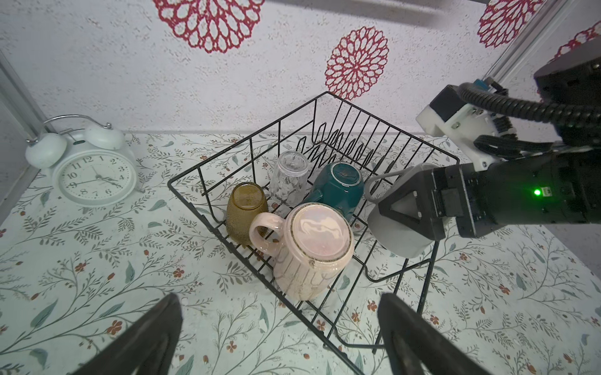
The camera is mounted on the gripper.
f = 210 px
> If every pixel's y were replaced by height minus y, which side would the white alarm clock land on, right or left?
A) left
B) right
A) left
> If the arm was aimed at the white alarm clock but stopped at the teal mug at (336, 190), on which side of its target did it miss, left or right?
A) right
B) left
A) right
